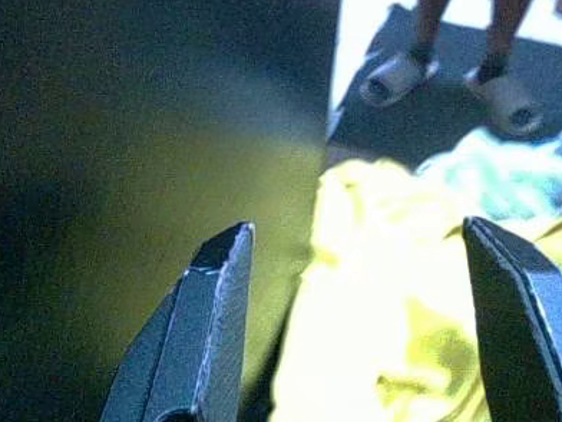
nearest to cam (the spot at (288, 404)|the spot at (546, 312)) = spot at (546, 312)
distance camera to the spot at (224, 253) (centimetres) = 9.6
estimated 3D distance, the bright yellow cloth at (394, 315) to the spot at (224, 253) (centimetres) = 25.0
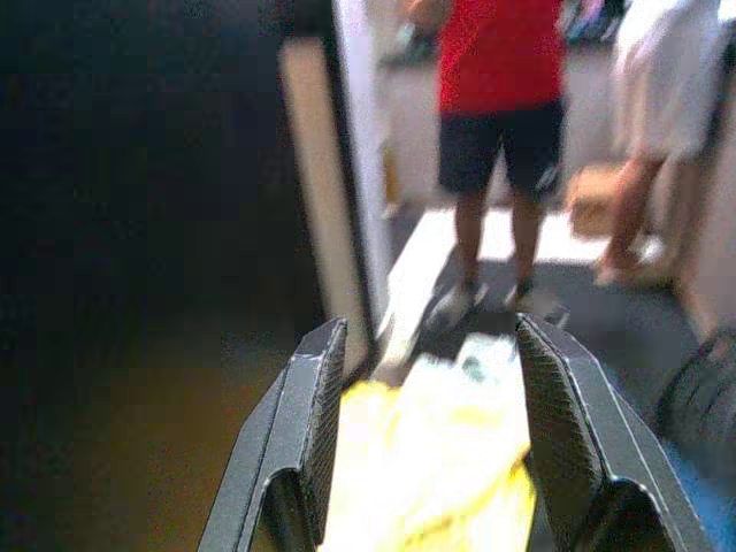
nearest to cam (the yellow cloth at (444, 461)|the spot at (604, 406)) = spot at (604, 406)
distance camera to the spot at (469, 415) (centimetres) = 43.5
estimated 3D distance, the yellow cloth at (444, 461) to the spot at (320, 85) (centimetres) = 83.8
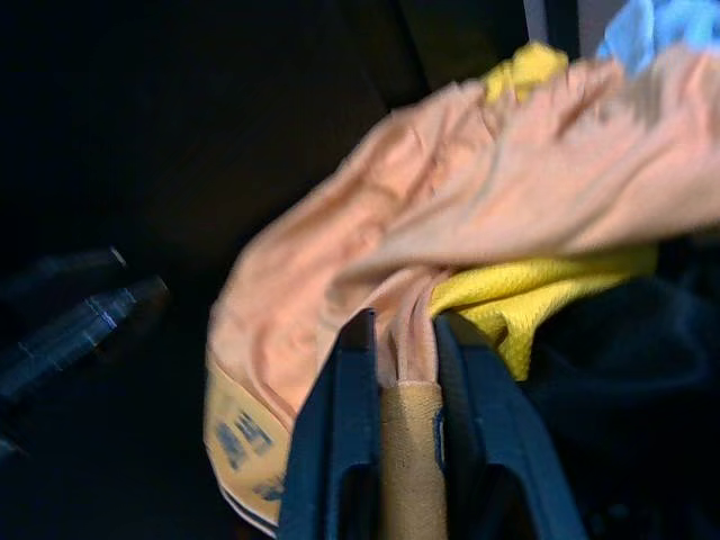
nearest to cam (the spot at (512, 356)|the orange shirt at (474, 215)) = spot at (512, 356)
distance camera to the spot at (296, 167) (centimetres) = 26.8
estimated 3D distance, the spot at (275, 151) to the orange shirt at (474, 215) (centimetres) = 16.1
